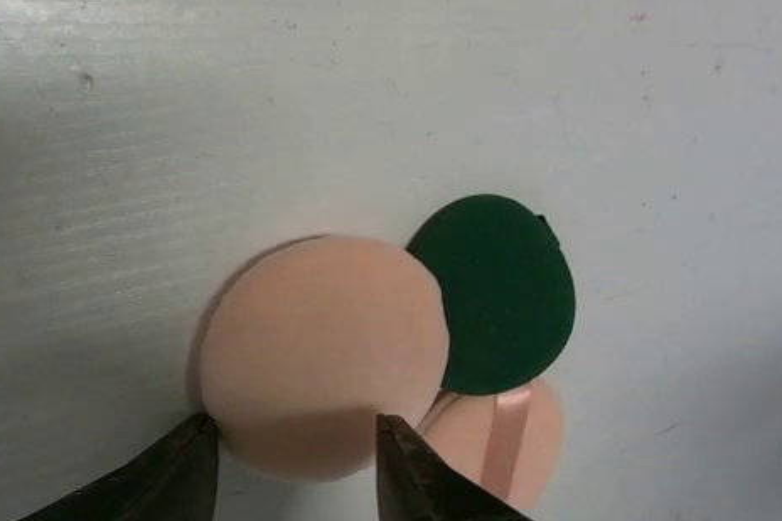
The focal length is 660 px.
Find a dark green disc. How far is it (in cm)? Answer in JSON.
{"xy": [499, 289], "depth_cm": 16.9}
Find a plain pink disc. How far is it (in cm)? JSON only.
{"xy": [322, 356], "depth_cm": 14.4}
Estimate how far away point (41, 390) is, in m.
0.129
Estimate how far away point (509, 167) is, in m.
0.167
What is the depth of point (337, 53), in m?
0.134
